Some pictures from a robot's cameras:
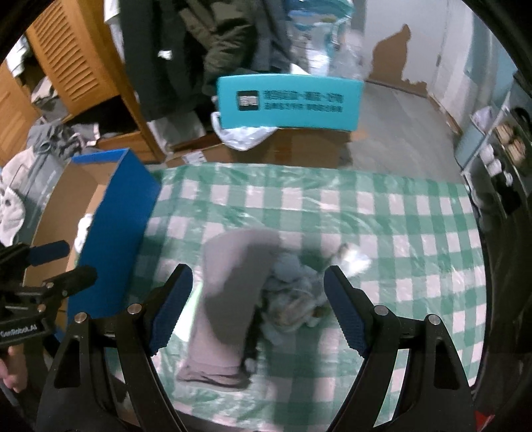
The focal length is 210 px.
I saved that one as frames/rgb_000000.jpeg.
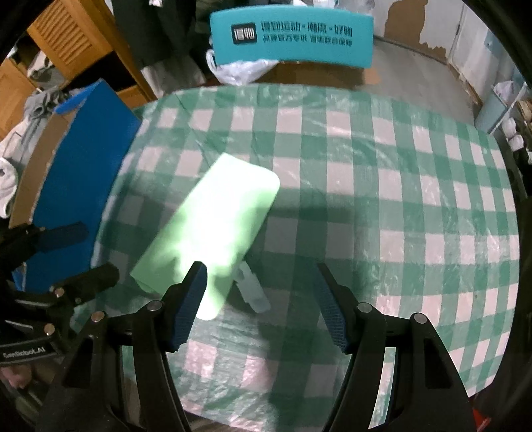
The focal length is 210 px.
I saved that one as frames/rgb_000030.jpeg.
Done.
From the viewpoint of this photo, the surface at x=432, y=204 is 17 centimetres away.
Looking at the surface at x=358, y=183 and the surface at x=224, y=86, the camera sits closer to the surface at x=358, y=183.
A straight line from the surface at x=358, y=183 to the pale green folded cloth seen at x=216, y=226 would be 15 centimetres long.
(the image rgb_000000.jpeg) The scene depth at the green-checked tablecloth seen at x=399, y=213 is 28 centimetres.
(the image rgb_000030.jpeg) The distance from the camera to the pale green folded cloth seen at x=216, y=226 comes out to 20 centimetres.
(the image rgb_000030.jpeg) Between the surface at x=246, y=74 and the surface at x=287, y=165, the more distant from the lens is the surface at x=246, y=74.
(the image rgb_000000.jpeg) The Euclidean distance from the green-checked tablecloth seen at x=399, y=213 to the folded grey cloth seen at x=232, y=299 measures 28 centimetres.
